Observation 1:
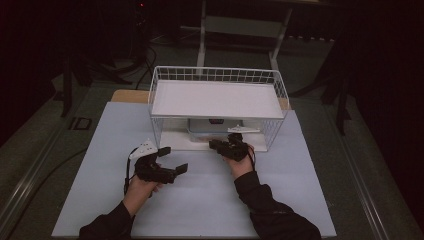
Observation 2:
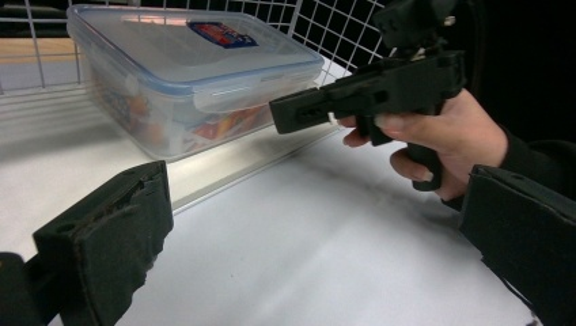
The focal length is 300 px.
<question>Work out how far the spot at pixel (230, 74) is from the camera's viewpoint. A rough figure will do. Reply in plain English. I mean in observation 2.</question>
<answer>The depth is 0.21 m.</answer>
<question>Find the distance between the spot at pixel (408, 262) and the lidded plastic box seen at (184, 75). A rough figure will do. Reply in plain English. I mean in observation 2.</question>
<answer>About 0.22 m.</answer>
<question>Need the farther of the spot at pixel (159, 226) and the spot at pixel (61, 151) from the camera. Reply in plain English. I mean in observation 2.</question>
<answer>The spot at pixel (61, 151) is further.</answer>
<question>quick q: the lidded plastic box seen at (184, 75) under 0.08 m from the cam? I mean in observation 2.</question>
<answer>no</answer>
